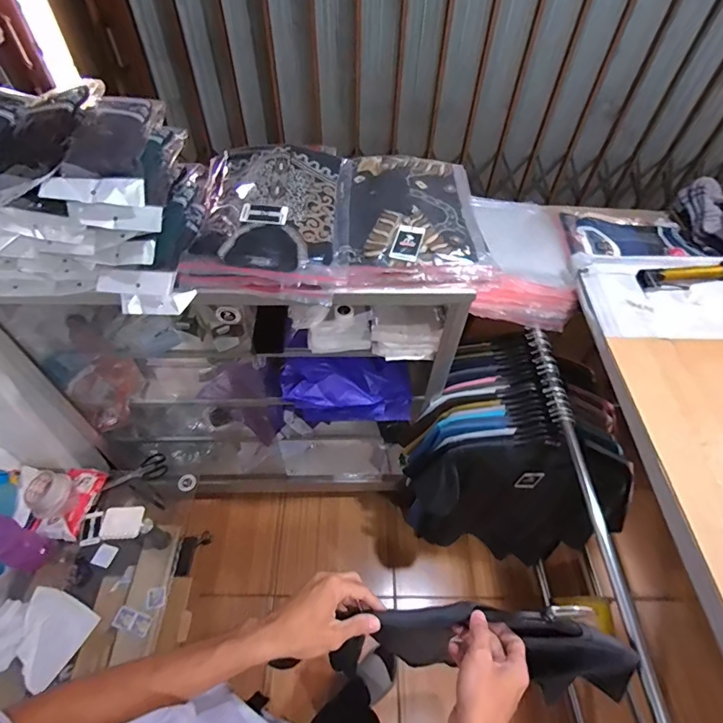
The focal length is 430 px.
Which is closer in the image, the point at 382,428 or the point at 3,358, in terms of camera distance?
the point at 3,358

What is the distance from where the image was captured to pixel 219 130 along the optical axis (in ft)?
6.326

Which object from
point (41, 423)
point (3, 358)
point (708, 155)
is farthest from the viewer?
point (708, 155)

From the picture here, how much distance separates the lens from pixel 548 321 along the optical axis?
1.023 m

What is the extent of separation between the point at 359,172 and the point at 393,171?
3.17 inches

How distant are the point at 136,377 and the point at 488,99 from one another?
1690 millimetres

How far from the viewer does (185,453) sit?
1502 mm

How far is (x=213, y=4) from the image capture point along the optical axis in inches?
62.50

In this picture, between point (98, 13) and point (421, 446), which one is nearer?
point (421, 446)

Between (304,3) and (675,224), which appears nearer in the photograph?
(675,224)

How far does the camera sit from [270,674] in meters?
1.231

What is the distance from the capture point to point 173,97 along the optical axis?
1.791 m

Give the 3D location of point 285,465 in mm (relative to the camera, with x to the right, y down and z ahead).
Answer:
(-271, 369, 1536)

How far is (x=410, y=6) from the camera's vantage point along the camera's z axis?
1503 millimetres

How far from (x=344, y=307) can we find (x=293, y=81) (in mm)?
1243

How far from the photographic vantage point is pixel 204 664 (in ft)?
1.452

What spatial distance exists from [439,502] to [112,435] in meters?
1.016

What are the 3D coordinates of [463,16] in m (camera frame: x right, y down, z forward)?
(0.361, -1.221, 1.524)

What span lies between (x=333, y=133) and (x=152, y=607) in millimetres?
1857

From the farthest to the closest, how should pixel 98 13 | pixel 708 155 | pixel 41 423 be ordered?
1. pixel 708 155
2. pixel 98 13
3. pixel 41 423

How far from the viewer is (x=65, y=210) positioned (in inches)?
26.53

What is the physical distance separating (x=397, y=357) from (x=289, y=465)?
0.771 m

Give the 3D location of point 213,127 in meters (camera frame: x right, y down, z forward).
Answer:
(-0.656, -1.036, 1.906)
